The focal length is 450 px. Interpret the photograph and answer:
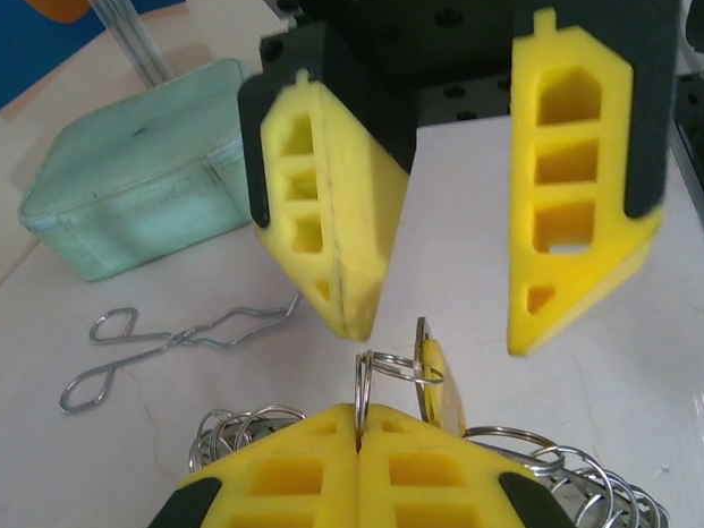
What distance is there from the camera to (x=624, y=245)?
0.078 meters

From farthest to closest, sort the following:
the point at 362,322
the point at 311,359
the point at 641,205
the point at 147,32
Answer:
the point at 147,32 > the point at 311,359 > the point at 362,322 > the point at 641,205

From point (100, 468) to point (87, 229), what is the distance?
226 mm

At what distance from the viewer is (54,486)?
0.323 m

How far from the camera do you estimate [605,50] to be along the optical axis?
76mm

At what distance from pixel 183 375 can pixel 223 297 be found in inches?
3.10

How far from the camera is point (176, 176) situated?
1.368 feet

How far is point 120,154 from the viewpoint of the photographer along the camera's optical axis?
0.460 meters

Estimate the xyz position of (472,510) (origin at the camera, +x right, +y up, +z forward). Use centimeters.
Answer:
(1.6, -3.2, 5.8)

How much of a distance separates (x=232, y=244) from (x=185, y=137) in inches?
4.57

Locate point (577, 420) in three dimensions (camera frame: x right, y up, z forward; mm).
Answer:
(130, -90, 254)

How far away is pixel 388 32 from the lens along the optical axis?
11.3cm

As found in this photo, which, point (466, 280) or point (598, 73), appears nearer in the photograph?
point (598, 73)

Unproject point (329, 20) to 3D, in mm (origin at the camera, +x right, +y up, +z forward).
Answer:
(-6, 60, 109)

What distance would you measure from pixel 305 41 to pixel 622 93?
0.230 ft

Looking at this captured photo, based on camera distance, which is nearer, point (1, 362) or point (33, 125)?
point (1, 362)

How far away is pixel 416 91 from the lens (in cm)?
13.4

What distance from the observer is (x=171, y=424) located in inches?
13.03

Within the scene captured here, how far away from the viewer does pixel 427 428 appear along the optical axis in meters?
0.078

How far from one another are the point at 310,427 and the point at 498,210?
340 mm

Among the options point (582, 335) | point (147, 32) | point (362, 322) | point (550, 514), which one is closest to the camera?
point (550, 514)

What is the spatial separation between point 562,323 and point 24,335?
1.727ft

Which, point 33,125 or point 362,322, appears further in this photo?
point 33,125
